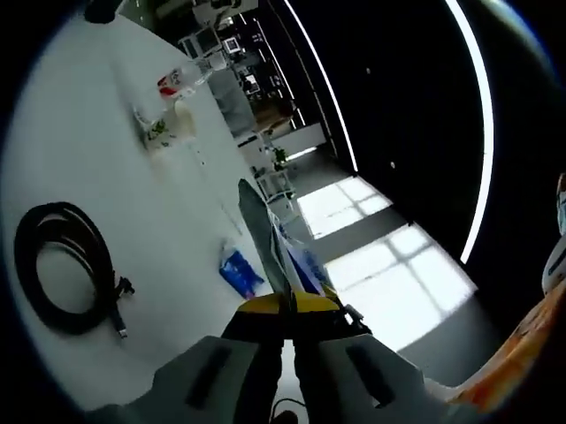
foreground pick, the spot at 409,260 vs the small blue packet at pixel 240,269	The small blue packet at pixel 240,269
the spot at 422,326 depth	5 ft
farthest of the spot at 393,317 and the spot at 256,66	The spot at 256,66
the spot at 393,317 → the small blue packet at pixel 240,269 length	8 ft
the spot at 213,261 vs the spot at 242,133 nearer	The spot at 213,261
